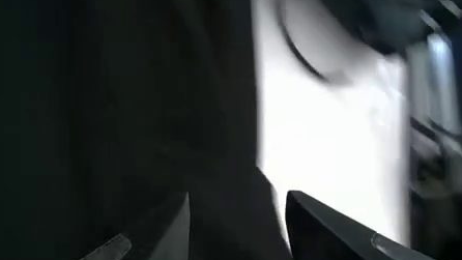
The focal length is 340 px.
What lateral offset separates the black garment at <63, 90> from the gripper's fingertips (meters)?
0.102 meters to the left.
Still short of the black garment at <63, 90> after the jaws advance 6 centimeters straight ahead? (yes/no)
Yes.
